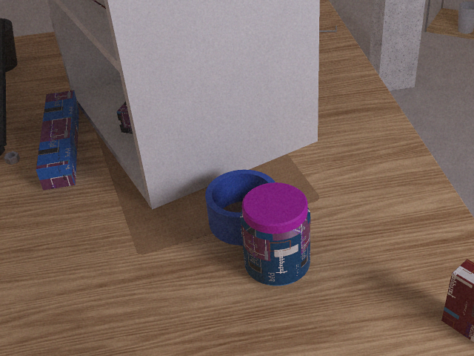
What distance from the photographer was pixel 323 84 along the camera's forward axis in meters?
1.05

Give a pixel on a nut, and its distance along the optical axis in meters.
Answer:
[12, 158], 0.932 meters

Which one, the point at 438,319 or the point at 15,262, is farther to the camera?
the point at 15,262

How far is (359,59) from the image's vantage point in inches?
43.86

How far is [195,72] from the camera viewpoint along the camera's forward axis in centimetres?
74.9

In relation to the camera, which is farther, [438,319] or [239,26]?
[239,26]

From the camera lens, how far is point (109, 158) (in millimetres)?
930

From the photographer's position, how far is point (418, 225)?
771 millimetres

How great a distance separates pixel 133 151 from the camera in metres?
0.92

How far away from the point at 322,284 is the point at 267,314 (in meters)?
0.08

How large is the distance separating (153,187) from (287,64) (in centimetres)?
24.2

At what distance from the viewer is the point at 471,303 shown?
607 mm

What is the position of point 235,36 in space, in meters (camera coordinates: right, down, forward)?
(-0.001, -0.174, 0.751)

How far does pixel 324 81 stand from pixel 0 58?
1.740 ft

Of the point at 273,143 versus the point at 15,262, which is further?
the point at 273,143

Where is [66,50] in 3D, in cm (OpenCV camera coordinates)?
(-28.2, -21.1, 100.6)

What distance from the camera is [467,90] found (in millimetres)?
2295

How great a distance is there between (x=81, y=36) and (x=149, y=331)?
547mm
